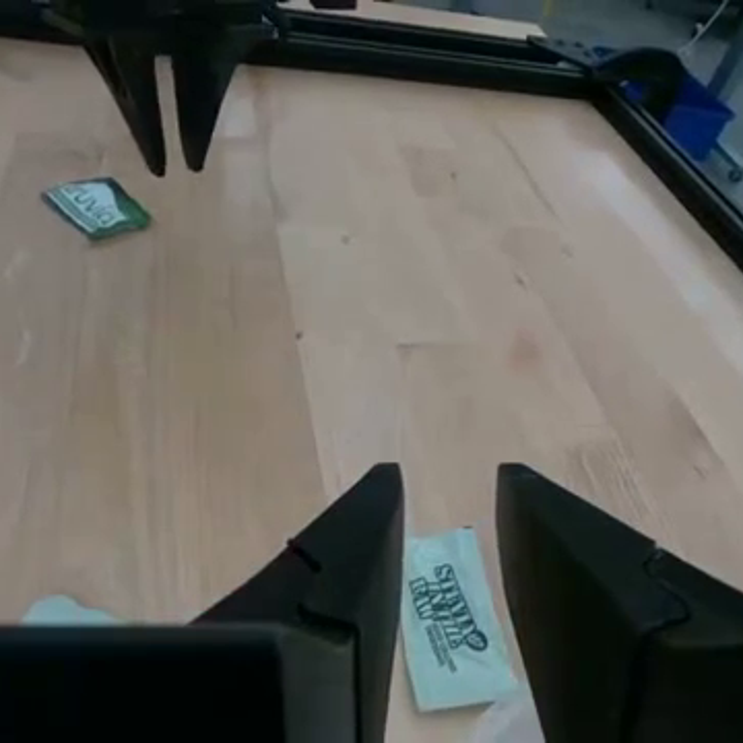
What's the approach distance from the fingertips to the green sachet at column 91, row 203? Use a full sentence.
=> The remaining forward travel before the fingers are even with the green sachet at column 91, row 203 is 0.266 meters.
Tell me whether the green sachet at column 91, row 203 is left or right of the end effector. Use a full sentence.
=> In this image, the green sachet at column 91, row 203 sits on the gripper's left.
